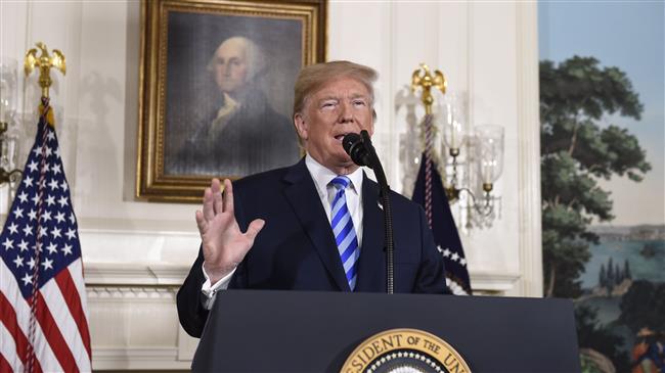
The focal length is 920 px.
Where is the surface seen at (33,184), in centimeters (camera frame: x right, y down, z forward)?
(-136, -1, 416)

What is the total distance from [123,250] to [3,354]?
2.73ft

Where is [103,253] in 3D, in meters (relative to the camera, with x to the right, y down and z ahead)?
(-1.12, 0.33, 4.47)

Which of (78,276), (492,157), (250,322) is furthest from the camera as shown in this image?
(492,157)

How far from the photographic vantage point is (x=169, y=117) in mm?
4609

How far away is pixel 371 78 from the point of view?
278 cm

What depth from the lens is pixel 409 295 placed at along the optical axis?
1.60 meters

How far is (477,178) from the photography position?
4.92 metres

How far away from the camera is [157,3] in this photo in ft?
15.2

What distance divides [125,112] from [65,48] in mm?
433

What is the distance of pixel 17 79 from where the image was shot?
14.5 feet

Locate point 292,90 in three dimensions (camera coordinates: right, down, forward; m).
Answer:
(-0.21, -0.50, 4.79)

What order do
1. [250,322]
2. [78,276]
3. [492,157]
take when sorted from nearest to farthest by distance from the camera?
[250,322] < [78,276] < [492,157]

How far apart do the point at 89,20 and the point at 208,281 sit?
2.90 metres

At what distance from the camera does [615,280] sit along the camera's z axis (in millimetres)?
5262

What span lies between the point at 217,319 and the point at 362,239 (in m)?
1.00

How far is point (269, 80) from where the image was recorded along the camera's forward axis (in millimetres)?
4758

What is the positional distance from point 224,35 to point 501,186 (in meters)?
1.72

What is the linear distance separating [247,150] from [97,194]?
2.54 feet

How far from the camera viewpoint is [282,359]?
59.7 inches

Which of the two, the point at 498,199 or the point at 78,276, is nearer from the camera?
the point at 78,276

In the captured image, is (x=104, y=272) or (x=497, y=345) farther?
(x=104, y=272)
